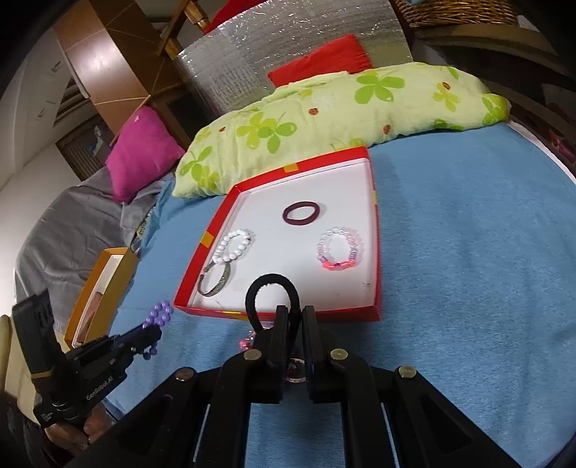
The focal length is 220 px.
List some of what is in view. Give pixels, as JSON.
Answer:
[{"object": "black hair tie", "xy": [269, 288]}]

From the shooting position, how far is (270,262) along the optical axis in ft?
0.888

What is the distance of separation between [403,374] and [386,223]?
0.198 m

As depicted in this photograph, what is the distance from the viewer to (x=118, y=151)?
2.238 ft

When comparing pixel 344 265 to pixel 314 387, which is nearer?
pixel 314 387

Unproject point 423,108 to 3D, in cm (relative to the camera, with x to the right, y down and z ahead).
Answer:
(22.7, -25.2, 27.2)

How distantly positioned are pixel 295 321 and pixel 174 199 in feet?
2.128

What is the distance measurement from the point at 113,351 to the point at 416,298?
27.7 cm

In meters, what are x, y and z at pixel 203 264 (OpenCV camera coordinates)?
(-0.142, 0.017, 0.333)

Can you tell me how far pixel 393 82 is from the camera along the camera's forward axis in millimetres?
278

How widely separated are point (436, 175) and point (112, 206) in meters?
1.018

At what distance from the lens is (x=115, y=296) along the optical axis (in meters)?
0.454

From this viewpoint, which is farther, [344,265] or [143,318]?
[143,318]

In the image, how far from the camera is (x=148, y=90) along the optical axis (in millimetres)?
625

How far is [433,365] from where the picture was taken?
0.127m

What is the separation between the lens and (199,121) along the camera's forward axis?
2.976 ft

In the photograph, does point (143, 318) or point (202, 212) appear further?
point (202, 212)

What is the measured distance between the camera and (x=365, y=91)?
0.301 m
